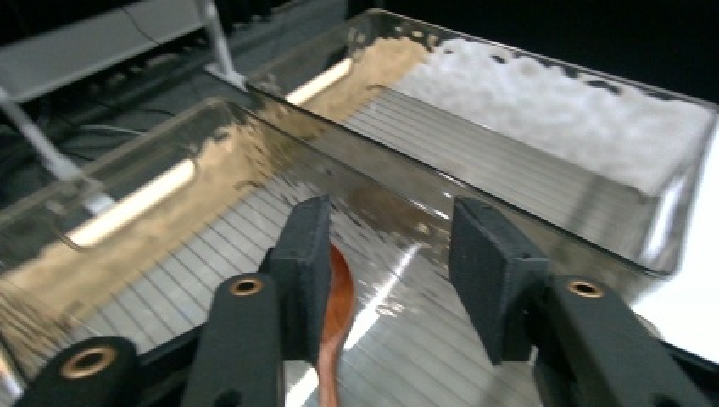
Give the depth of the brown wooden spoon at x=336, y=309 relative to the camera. 20.1 cm
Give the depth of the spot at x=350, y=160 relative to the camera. 21.7 cm
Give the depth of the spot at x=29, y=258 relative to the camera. 19.1 cm
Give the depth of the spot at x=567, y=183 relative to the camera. 28.2 cm
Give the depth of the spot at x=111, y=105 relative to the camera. 154.0 cm
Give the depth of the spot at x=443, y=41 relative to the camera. 30.1 cm
